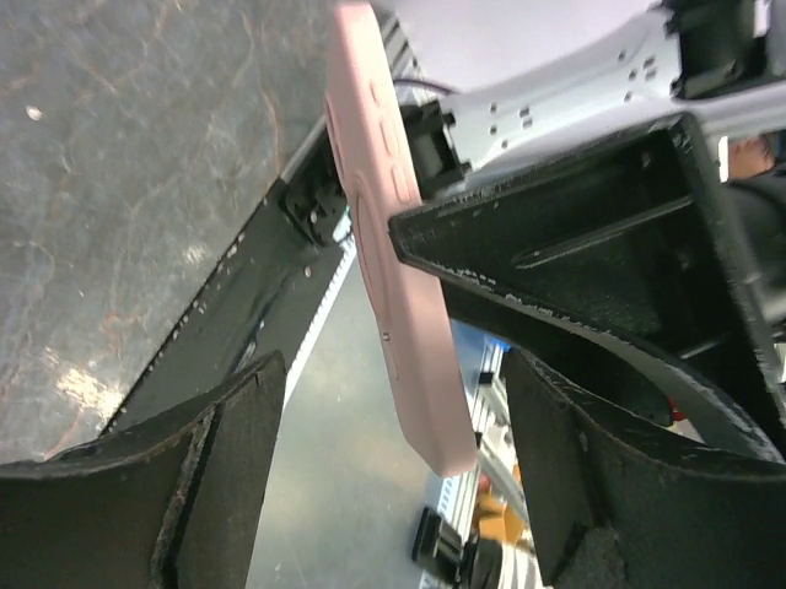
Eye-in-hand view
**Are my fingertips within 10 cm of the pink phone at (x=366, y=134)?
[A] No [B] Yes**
B

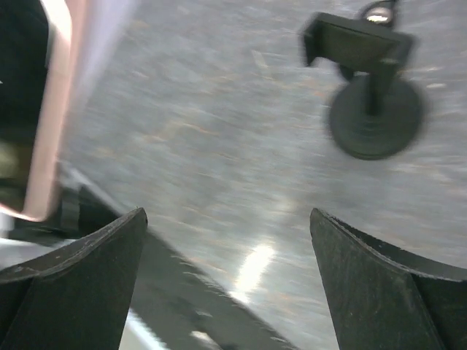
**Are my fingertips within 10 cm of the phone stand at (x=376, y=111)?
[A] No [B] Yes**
A

